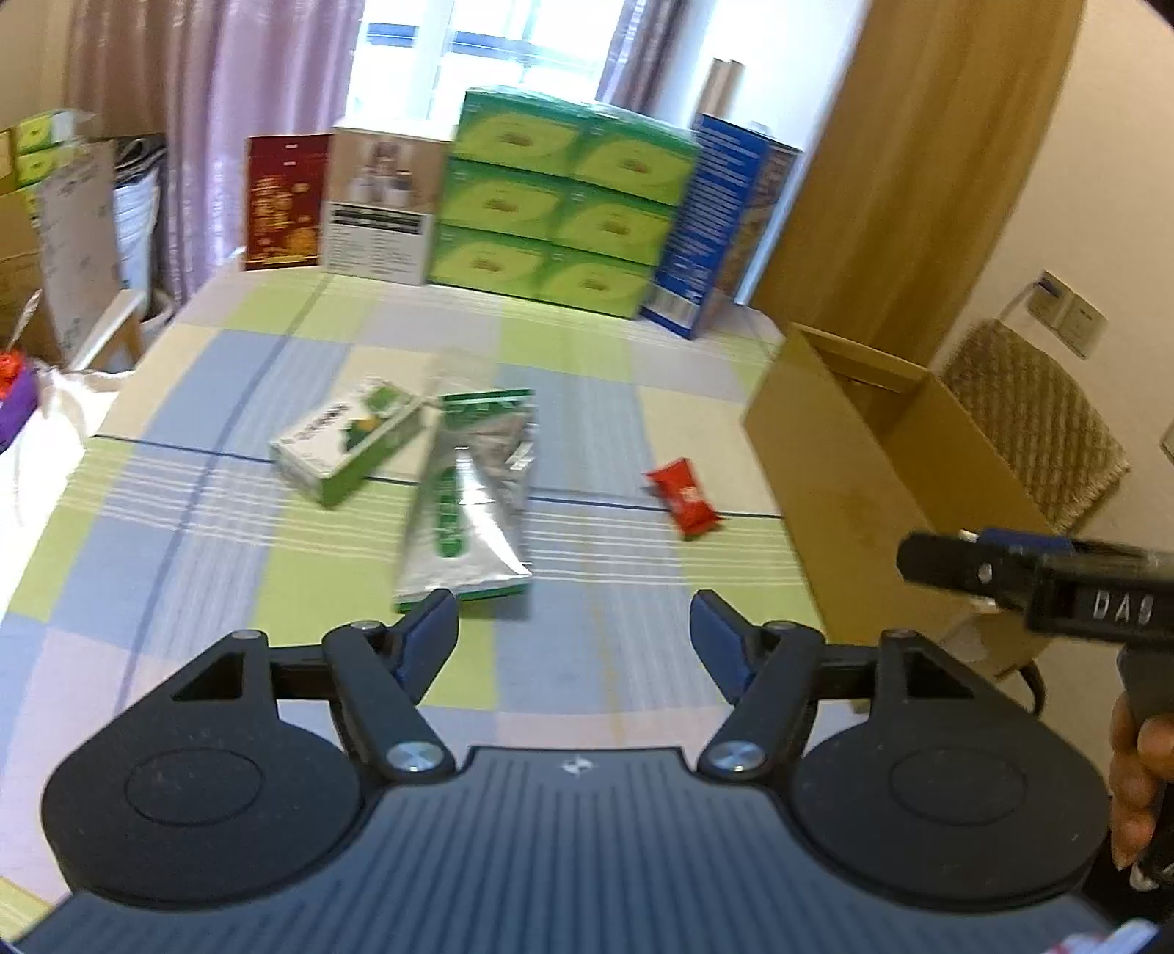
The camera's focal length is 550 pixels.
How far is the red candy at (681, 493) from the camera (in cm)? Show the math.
Physical span ≈ 6.3 cm
Opposite edges: (666, 466), (704, 533)
Span in the image = √((704 − 666)² + (533 − 466)²) = 77 px
Distance from the camera = focal length × physical span / span in the image = 550 × 6.3 / 77 = 45.0 cm
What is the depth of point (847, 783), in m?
0.051
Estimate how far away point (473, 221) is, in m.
0.563
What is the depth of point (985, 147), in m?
0.645
